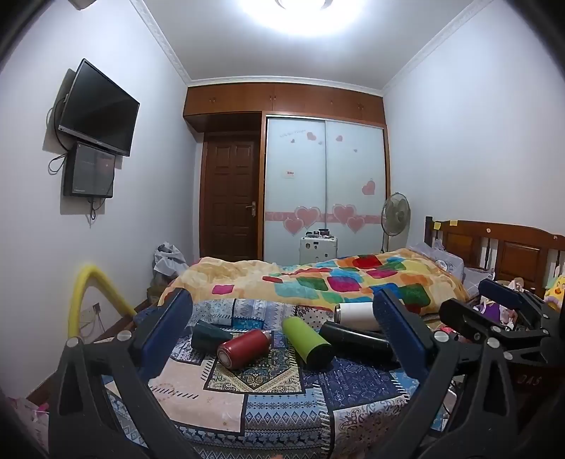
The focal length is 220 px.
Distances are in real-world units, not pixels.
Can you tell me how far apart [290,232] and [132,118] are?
1901mm

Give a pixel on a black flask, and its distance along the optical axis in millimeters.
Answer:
(355, 340), 402 millimeters

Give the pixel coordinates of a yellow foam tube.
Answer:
[90,273]

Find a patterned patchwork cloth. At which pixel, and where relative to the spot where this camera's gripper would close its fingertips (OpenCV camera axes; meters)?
[226, 406], offset (-0.093, 0.259, 0.126)

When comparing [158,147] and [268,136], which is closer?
[158,147]

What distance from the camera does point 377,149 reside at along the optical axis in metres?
2.356

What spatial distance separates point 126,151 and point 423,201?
8.179 ft

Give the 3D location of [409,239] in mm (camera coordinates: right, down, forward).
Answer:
(1294, 121, 1973)

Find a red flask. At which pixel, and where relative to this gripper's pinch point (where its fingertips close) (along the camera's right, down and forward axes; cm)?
[244,349], offset (-7.9, 21.0, 25.3)

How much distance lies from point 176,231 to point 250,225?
101.7 cm

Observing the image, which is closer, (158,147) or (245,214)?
(158,147)

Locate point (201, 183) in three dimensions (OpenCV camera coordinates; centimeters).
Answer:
(-116.3, -62.9, 288.6)

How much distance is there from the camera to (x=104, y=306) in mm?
996

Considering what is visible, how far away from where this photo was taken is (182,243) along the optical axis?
8.202ft

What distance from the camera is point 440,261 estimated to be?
113.8 cm

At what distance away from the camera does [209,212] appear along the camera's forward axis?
2923mm

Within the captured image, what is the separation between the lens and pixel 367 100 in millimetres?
2301

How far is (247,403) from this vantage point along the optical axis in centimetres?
27.1

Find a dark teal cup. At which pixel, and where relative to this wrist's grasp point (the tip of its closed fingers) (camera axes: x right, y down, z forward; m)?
(208, 336), offset (-0.160, 0.200, 0.274)

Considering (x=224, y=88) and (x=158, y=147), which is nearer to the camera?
(x=158, y=147)

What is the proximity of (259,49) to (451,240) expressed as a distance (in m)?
2.464

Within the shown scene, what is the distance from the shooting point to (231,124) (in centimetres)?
260.4

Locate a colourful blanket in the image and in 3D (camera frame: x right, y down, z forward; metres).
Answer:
(353,282), at (0.348, 0.276, 1.018)
